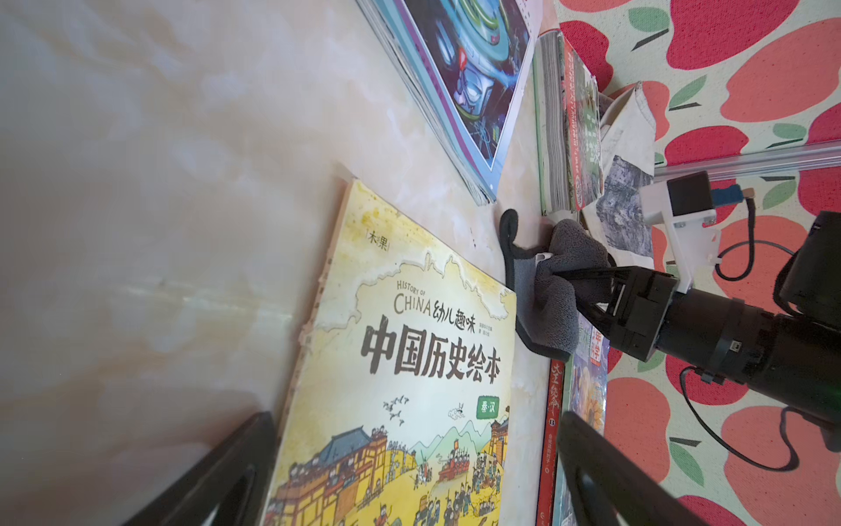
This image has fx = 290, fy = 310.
Find the gripper-frame vertical offset from the pointing axis to the book at column 392, row 452. Report lengths in cm. Return JSON. Use signs: + is down.
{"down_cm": 5.1}
How far to the side of the end effector does the book at column 392, row 452 lie in cm? Return JSON. Positive means right.
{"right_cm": -1.1}
Measured only along the gripper's pointing direction, how far away from the fingertips is the book at column 392, row 452 in cm? Return JSON.
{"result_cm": 2.2}
